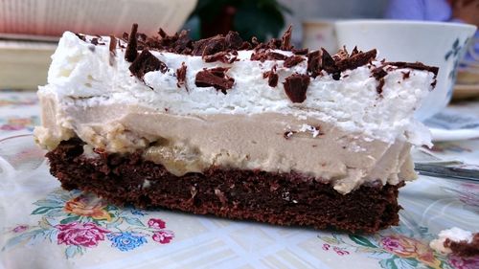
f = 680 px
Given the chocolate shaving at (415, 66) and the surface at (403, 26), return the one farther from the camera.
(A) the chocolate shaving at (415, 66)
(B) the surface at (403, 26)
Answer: B
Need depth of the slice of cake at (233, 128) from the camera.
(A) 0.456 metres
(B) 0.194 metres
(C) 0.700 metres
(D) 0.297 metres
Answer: B
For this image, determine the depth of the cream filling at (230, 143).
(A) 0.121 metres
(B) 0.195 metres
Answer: B
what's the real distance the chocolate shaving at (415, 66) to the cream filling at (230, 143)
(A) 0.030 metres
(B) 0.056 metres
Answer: B
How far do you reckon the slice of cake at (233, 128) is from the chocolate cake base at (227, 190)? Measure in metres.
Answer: 0.020 metres
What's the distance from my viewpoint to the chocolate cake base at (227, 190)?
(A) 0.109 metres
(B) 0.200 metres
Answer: B
